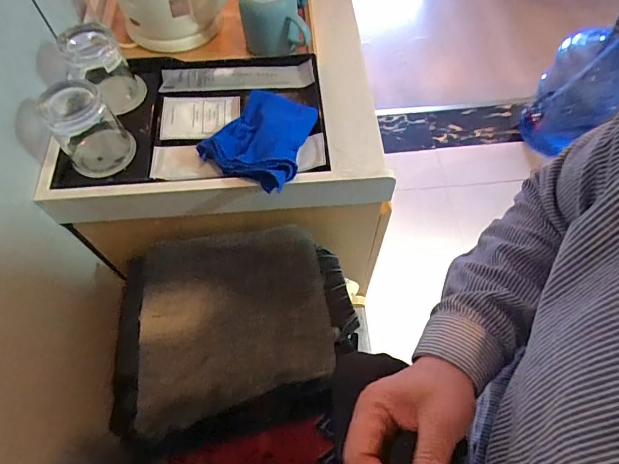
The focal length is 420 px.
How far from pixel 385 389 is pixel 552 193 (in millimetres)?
199

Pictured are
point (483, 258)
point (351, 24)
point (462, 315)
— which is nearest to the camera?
point (462, 315)

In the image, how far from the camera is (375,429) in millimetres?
257

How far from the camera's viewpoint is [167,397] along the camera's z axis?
1.508 ft

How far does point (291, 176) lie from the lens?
46.3 cm

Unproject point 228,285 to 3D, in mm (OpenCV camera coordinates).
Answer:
(-100, 66, 520)

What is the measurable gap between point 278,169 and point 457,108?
3.798 ft

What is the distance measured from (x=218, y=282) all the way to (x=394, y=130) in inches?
41.10

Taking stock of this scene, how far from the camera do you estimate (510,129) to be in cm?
138.7

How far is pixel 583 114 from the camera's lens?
124.4cm

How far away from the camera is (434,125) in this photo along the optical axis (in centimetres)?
141.9

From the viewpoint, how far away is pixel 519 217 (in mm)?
345

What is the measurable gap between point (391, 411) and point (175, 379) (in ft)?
0.97

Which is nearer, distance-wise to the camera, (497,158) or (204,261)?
(204,261)

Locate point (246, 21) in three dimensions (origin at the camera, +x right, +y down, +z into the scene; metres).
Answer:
(-0.090, -0.298, 0.600)

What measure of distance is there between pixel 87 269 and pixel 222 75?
322 mm

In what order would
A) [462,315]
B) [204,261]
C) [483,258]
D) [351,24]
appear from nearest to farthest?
[462,315], [483,258], [204,261], [351,24]

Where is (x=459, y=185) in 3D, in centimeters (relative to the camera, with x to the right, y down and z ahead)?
(46.6, -14.5, 131.9)

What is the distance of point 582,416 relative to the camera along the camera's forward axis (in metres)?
0.30

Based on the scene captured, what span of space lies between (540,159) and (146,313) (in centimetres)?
128.3

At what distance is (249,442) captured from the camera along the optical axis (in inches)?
24.76

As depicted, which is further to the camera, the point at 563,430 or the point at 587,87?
the point at 587,87

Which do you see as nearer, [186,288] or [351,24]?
[186,288]
